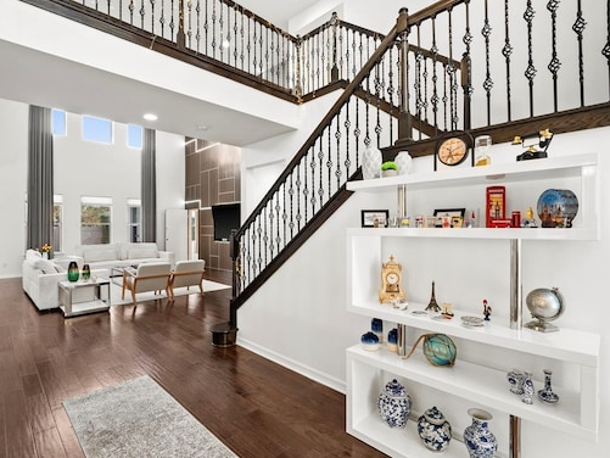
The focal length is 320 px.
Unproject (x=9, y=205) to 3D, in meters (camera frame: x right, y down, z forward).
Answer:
(-8.25, -0.67, 8.61)

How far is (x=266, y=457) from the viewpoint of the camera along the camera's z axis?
204cm

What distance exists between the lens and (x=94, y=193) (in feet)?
33.0

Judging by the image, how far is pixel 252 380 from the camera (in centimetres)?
303

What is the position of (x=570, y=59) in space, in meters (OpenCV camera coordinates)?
(2.94, -1.89, 3.71)

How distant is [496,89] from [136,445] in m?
5.30

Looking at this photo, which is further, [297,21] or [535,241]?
[297,21]

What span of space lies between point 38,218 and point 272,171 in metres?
7.53

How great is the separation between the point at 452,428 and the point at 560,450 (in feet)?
1.89

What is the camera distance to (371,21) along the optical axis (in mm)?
5859

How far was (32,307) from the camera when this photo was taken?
5565 mm

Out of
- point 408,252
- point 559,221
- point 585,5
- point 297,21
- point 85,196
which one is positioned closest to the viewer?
point 559,221

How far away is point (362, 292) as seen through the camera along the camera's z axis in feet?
7.92

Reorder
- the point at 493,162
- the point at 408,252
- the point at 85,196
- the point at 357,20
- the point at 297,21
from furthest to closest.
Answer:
the point at 85,196
the point at 297,21
the point at 357,20
the point at 408,252
the point at 493,162

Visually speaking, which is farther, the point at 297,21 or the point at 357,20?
the point at 297,21

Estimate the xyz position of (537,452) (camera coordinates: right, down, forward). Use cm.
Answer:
(130, 126, 189)

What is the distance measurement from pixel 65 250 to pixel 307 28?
9287 millimetres

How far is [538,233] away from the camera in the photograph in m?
1.62

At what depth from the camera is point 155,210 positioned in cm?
1124

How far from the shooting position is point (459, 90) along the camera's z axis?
4282 millimetres

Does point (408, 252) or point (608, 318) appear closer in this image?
point (608, 318)

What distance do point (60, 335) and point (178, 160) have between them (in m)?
8.78

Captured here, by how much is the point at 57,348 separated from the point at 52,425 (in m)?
1.78
